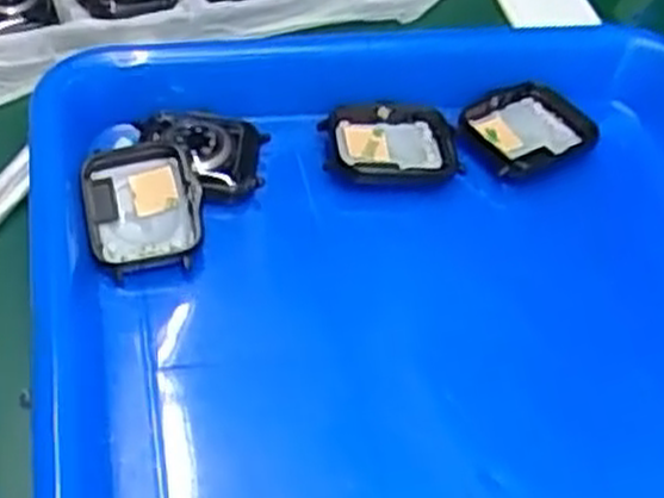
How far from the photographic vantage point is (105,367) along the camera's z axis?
292mm

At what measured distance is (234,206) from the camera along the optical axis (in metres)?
0.334

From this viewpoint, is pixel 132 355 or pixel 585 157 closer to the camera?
pixel 132 355

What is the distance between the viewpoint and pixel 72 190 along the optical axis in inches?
12.37

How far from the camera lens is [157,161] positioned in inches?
12.68

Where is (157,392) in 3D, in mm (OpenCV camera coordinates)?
(-53, 44, 291)

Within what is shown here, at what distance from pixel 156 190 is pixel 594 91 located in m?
0.173

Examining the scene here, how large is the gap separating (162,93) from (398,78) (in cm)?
8.8

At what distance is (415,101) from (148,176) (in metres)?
0.106

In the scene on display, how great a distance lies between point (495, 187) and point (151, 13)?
151 millimetres

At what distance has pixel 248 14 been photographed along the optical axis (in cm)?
38.8

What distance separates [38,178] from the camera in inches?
12.40

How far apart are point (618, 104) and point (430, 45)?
2.99 inches

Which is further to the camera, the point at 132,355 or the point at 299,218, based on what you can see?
the point at 299,218

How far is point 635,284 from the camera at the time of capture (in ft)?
1.137

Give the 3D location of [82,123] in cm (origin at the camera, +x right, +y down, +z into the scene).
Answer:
(-8.8, -4.4, 32.7)

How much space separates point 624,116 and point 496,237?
7.8 centimetres

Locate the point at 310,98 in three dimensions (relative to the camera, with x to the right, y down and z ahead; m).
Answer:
(-0.009, -0.057, 0.359)

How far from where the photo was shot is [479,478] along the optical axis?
0.286m

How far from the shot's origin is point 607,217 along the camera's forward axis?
35.8cm
